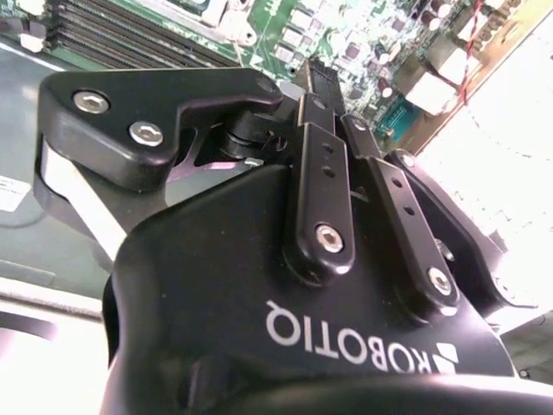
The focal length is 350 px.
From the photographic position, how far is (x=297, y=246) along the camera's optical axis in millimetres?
62

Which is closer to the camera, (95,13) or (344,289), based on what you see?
(344,289)

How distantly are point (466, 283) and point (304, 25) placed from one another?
16.1 cm

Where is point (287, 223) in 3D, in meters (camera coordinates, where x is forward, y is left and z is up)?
(0.068, -0.002, -0.003)

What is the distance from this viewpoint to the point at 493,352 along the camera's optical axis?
0.234 feet

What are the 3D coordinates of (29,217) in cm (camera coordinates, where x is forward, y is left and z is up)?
(13.7, 9.9, -0.4)

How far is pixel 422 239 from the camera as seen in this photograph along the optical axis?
78 millimetres

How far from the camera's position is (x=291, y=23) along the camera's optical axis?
0.628 feet

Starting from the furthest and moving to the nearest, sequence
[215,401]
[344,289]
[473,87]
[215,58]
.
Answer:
[215,58] > [473,87] > [344,289] > [215,401]

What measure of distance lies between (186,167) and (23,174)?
3.82 inches

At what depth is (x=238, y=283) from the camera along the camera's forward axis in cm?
5.7

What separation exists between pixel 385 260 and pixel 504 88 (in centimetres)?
14.7

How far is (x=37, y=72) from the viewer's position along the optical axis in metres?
0.195

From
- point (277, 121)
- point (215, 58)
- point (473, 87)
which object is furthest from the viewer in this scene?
point (215, 58)

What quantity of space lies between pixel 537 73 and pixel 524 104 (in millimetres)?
14

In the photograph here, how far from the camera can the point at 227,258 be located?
0.059 m

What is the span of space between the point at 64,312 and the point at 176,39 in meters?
0.156

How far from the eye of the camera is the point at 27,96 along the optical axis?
179 millimetres

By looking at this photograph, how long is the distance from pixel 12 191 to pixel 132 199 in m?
0.105

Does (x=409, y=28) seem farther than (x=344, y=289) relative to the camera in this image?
Yes

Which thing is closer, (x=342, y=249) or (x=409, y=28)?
(x=342, y=249)

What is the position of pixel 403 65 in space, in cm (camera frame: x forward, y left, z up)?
(20.7, -7.7, 8.6)

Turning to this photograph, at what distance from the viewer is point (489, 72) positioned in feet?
0.581
